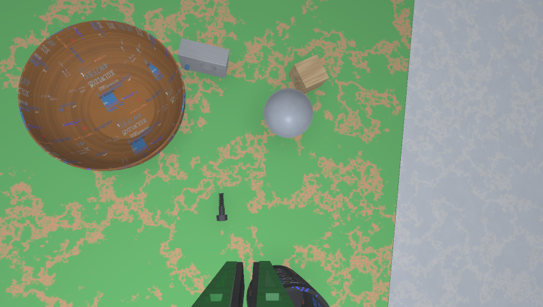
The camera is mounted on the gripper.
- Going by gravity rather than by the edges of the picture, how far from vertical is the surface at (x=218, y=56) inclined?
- 90°
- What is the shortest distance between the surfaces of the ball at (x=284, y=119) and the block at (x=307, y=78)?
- 1.0 cm
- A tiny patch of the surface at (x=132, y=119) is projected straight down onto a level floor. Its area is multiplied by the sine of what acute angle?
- 90°
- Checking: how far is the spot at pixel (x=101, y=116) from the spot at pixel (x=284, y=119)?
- 24.1 cm
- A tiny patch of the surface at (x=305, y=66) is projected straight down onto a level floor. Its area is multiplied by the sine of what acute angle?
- 90°
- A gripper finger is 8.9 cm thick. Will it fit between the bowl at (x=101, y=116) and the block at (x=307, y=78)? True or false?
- True
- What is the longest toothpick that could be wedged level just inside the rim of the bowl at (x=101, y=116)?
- 17.0 cm
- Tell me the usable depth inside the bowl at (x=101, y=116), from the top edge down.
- 6.9 cm
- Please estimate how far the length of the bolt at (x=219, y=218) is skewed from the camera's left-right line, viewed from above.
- 87°
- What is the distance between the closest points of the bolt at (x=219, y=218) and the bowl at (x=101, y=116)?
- 9.4 cm
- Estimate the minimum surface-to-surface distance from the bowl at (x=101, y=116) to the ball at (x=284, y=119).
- 10.1 cm
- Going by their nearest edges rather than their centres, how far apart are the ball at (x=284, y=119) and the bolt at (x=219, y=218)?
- 10.6 cm
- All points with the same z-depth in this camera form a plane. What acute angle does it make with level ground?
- 12°
